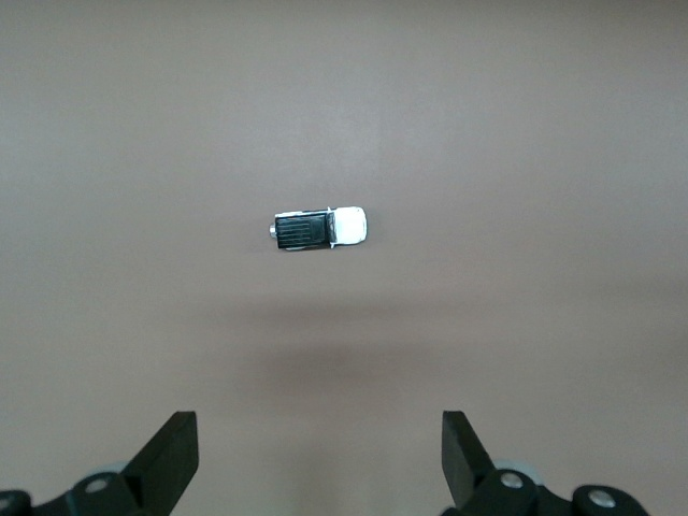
Find the distance between point (237,244) and the camera.

60.5 cm

In this picture, how far from the camera is point (208,171)?

59.0 cm

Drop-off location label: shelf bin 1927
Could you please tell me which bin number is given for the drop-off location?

Bin 1927

How far are point (632,151) and the white jeep toy at pixel (318,228) from each other?

45.8 cm

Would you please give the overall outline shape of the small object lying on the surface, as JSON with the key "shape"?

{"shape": "roughly rectangular"}

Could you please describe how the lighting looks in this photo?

Soft and fairly dim

Find the depth of the white jeep toy at pixel (318,228).

57.4 cm

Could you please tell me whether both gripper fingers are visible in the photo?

Yes, both are visible

